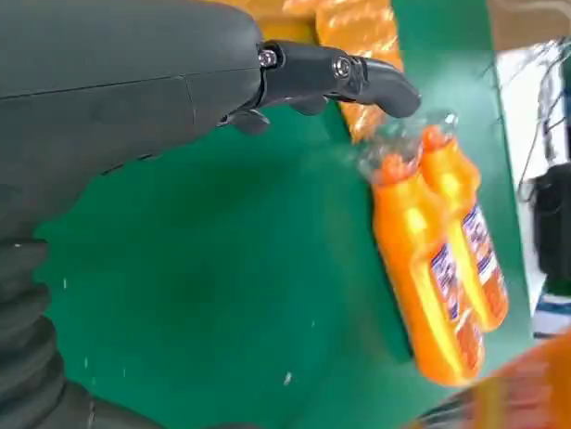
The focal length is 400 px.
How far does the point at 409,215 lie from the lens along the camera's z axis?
0.374 metres

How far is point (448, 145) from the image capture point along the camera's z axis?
1.378 feet

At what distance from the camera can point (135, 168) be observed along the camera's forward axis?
24.5 centimetres

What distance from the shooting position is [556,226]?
2.825 feet

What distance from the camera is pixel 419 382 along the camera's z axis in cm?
49.6

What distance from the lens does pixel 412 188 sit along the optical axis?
0.370 metres

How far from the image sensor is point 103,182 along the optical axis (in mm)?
233
